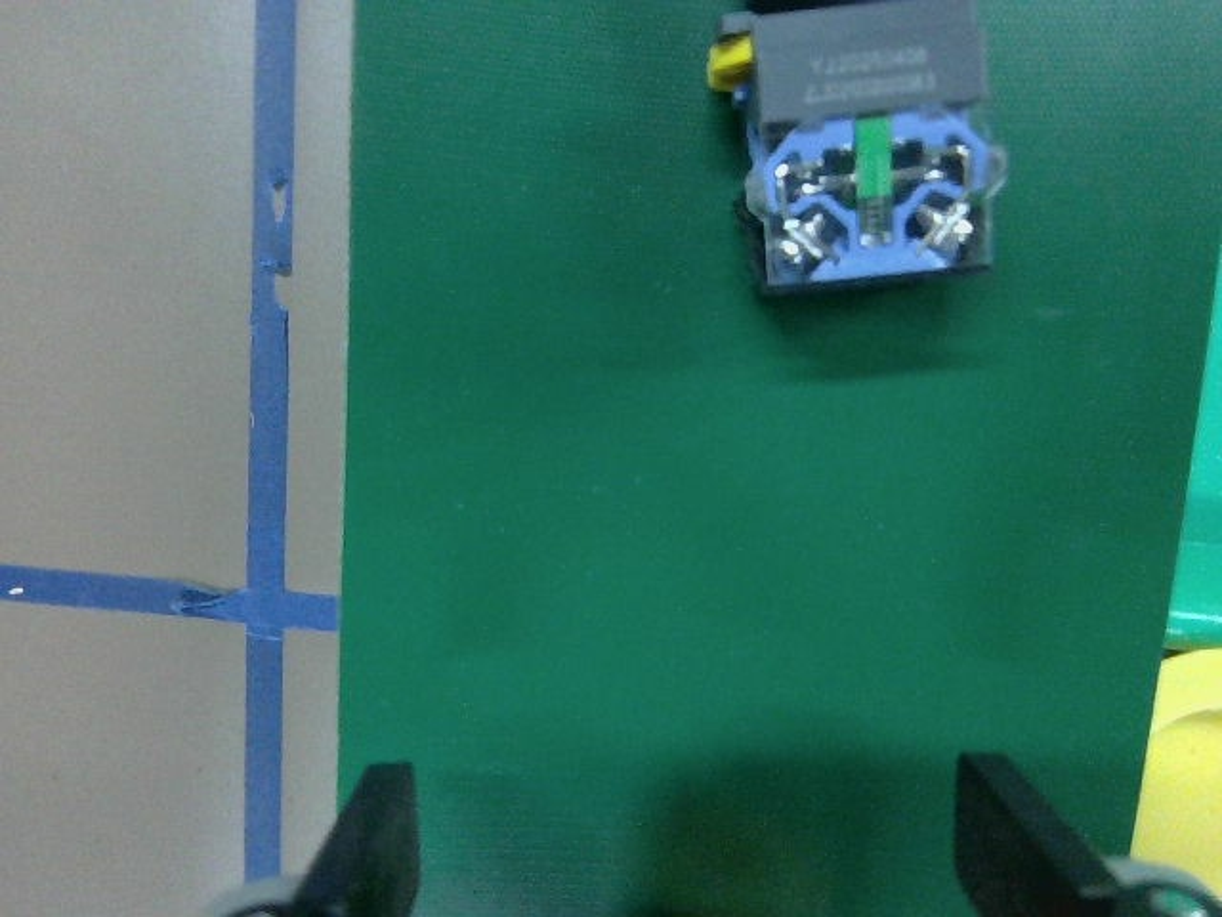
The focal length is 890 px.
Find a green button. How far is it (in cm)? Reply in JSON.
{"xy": [867, 170], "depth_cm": 13.0}
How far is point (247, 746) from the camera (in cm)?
24.3
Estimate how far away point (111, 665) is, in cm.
24.1
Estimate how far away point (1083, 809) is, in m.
0.163
